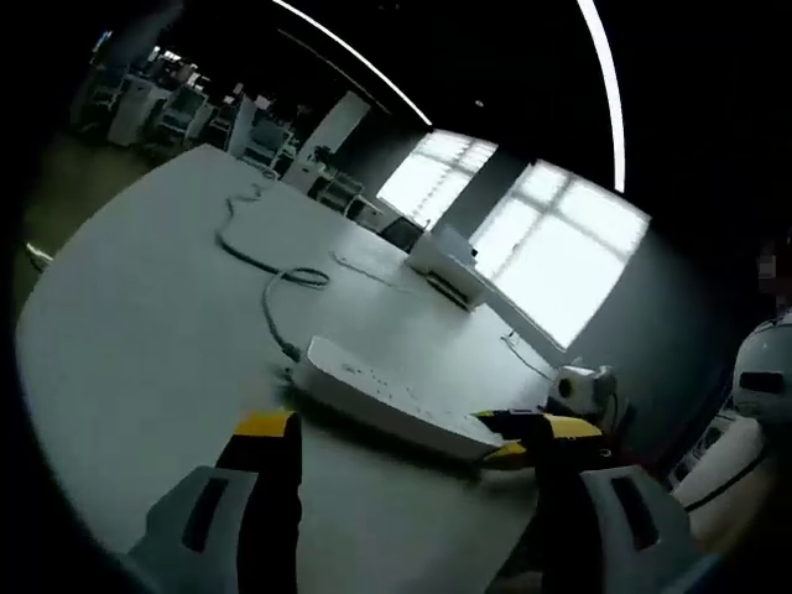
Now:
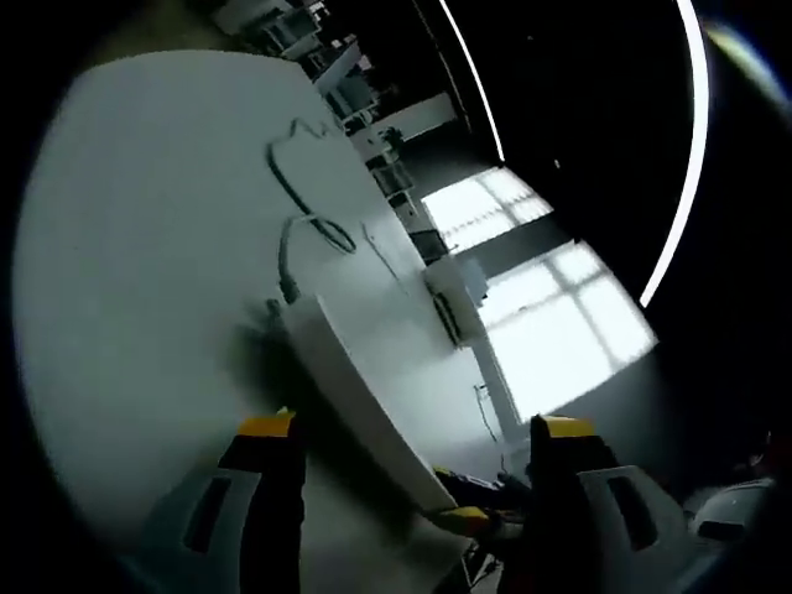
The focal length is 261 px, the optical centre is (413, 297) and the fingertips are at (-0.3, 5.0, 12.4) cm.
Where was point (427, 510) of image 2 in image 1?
[474, 459]
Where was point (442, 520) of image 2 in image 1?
[490, 463]
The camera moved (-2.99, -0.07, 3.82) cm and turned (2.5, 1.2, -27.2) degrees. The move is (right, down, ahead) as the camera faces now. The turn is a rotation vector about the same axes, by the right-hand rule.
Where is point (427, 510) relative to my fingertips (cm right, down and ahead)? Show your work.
Match in image 1: (474, 459)
Lens distortion: too large to triangulate
Depth ≈ 17.4 cm
Right of the camera ≈ 1.3 cm
Down from the camera ≈ 18.9 cm
Offset = (right, down, depth) − fingertips = (1.3, 18.9, 17.4) − (-0.3, 5.0, 12.4) = (1.6, 13.9, 5.0) cm
Would closing now pinch that exact spot? no
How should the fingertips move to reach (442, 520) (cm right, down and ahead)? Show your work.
Match in image 1: (490, 463)
Lens distortion: too large to triangulate
Depth ≈ 16.8 cm
Right of the camera ≈ 2.6 cm
Down from the camera ≈ 19.9 cm
Offset = (right, down, depth) − fingertips = (2.6, 19.9, 16.8) − (-0.3, 5.0, 12.4) = (2.9, 14.9, 4.4) cm
Would closing now pinch that exact spot? no
